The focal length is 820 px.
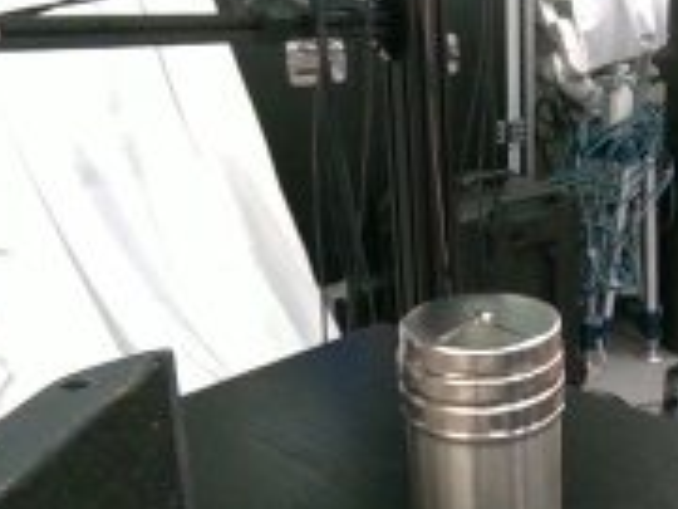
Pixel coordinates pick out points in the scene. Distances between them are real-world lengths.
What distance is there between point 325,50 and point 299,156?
2.688 feet

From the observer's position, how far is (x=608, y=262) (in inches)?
89.13

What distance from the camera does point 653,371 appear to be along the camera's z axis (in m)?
2.319

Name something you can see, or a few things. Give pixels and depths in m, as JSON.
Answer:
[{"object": "canister", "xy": [484, 454], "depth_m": 0.188}]

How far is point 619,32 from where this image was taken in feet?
8.595

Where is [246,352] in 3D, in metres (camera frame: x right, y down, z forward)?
(-0.208, 0.235, 2.008)

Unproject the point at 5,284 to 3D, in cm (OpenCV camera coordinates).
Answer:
(-62.6, 6.4, 173.3)

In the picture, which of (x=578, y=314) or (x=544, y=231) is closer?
(x=544, y=231)

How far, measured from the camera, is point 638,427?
0.959 ft

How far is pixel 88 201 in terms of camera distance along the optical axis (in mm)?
1832

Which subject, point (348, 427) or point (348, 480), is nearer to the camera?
point (348, 480)

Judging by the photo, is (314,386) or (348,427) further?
(314,386)

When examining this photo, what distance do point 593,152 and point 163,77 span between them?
45.76 inches

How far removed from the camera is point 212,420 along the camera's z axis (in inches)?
13.31

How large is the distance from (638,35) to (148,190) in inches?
64.92

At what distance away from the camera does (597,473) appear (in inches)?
10.44

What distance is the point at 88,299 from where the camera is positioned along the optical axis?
72.03 inches

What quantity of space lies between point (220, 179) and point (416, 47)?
721 millimetres
